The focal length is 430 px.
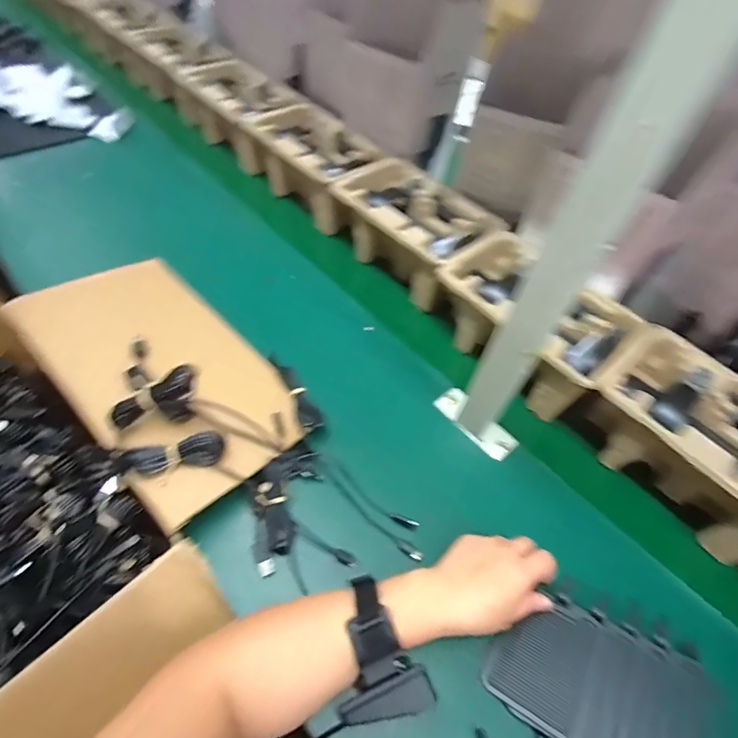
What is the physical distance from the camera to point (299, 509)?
446mm

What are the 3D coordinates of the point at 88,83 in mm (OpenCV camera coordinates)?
(-607, -618, 928)

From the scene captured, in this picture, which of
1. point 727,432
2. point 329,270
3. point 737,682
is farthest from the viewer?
point 329,270

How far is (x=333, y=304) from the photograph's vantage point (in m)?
0.755

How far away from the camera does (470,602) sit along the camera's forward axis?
0.353 m

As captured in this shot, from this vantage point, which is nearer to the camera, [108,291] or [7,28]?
[108,291]

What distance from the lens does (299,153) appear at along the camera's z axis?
674mm

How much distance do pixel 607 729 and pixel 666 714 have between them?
2.08 inches

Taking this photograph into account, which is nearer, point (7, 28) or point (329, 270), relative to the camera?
point (329, 270)

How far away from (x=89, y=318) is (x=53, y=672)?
0.354 metres

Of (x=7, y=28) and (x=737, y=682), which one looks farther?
(x=7, y=28)

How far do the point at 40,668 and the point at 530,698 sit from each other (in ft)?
1.268

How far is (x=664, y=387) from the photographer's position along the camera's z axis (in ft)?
1.619

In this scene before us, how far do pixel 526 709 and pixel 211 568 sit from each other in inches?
11.53

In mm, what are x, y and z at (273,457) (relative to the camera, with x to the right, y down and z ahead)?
(-100, 92, 447)

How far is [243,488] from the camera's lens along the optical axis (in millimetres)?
423

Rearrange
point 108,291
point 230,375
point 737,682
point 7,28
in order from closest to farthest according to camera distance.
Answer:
point 737,682 < point 108,291 < point 230,375 < point 7,28

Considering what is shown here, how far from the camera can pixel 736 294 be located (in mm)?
515

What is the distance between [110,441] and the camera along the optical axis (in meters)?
0.414

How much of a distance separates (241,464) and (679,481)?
477 millimetres

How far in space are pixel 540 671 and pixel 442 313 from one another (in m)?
0.437

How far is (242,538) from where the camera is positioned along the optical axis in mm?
409

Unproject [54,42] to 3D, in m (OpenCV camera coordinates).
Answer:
(-0.723, -0.751, 0.987)
